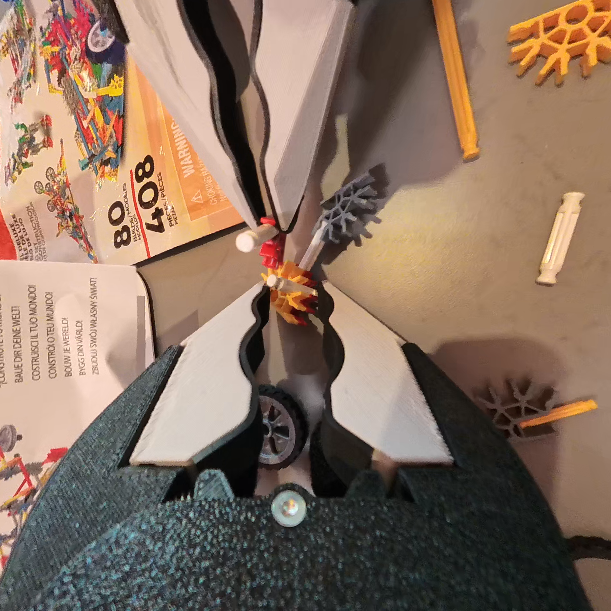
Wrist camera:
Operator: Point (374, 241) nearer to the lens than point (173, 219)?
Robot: yes
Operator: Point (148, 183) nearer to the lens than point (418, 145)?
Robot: no
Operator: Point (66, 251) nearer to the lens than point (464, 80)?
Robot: no
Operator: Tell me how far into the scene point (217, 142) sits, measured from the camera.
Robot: 10 centimeters
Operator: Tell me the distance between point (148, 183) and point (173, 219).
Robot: 3 centimeters
